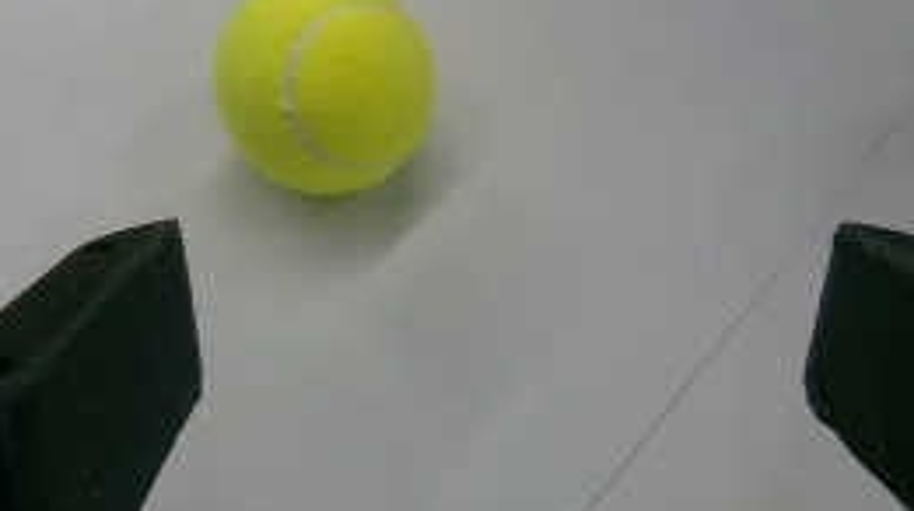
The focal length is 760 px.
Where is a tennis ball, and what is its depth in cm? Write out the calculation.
Position in the image: (323, 68)
Endpoints: (244, 0), (402, 159)
Span in pixels = sqrt((402 - 244)**2 + (159 - 0)**2) = 224 px
Actual span ~ 6.1 cm
Depth = focal length * actual span / span in pixels = 760 * 6.1 / 224 = 20.7 cm
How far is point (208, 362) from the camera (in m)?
0.220
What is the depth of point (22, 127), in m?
0.257
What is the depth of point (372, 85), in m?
0.209
